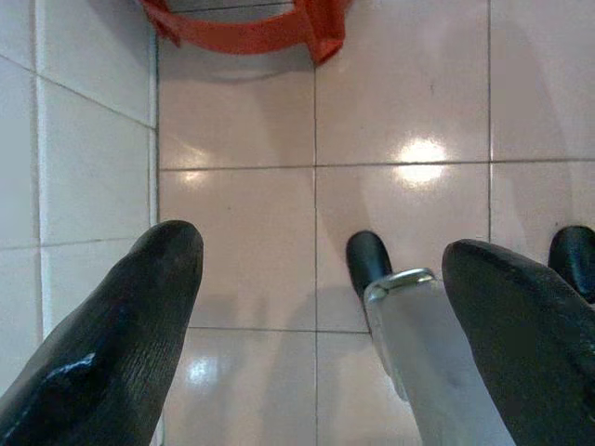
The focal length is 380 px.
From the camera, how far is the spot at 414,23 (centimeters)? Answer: 62.4
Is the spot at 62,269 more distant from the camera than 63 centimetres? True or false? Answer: False
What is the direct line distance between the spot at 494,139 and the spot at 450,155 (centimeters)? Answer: 7.2
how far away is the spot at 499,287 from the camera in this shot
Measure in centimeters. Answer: 7.8
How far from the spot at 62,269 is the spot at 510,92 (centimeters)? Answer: 69.8
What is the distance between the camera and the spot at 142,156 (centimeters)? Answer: 63.5
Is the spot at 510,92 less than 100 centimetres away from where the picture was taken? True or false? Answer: True
